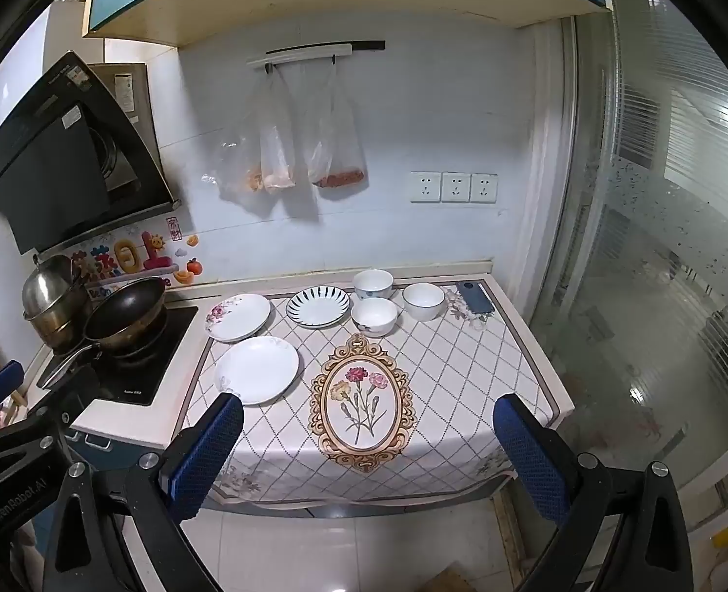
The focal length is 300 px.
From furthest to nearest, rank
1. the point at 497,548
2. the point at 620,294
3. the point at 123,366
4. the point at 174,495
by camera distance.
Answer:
the point at 497,548, the point at 123,366, the point at 620,294, the point at 174,495

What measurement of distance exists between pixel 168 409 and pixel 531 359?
901 mm

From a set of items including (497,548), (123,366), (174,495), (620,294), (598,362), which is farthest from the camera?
(497,548)

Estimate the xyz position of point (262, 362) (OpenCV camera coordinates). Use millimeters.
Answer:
(-244, 159, 687)

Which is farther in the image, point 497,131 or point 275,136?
point 497,131

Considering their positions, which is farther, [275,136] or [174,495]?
[275,136]

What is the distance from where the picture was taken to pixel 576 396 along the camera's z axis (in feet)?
2.204

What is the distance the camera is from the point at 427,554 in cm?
83.8

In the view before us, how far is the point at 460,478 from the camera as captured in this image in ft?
2.012

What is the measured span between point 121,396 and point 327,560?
3.131ft

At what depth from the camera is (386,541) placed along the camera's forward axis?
903 mm

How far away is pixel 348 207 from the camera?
2.763 ft

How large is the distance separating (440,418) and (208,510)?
1.211 meters

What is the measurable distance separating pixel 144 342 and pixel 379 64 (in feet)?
3.174

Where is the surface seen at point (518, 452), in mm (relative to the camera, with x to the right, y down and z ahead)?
(53, 53, 83)

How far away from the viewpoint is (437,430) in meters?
0.536

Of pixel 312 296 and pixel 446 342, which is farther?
pixel 312 296

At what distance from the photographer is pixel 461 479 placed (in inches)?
24.28

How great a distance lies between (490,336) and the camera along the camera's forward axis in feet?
2.429

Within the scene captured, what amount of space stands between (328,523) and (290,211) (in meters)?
1.185

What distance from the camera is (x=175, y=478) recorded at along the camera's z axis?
5.7 cm

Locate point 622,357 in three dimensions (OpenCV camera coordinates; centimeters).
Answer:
(59.7, 13.4, 49.6)

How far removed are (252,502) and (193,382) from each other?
379 mm
